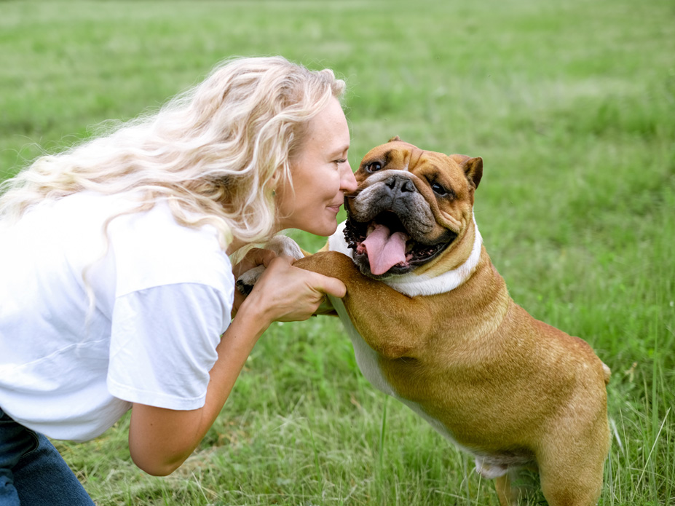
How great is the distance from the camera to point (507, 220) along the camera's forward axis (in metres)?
6.27

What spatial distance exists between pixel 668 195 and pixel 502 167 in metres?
2.03

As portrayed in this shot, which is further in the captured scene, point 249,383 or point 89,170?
point 249,383

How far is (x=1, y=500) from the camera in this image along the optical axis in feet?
7.43

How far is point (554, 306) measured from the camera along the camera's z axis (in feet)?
14.7

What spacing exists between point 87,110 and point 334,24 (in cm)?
810

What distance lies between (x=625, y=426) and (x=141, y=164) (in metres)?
2.98

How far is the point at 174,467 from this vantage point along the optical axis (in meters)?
2.35

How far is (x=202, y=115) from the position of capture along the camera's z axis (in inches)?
102

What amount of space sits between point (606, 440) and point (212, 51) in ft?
38.0

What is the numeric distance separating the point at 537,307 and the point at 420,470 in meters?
1.75

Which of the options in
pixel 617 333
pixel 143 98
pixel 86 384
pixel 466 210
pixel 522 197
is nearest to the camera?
pixel 86 384

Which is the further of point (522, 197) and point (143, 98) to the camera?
point (143, 98)

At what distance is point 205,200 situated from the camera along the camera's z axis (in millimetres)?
2407

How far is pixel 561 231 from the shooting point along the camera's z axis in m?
6.07

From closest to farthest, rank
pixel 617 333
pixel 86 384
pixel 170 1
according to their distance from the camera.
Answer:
1. pixel 86 384
2. pixel 617 333
3. pixel 170 1

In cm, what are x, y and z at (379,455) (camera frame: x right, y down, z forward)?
(23, 111, 347)

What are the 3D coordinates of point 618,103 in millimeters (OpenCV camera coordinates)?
(3976, -2111, 8909)

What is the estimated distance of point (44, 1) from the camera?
21959 mm

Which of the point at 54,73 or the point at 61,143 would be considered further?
the point at 54,73

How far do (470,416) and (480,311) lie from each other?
1.70 feet

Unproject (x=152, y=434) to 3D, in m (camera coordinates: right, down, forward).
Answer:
(-0.64, 0.63, 2.19)

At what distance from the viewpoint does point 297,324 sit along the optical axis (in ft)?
16.0
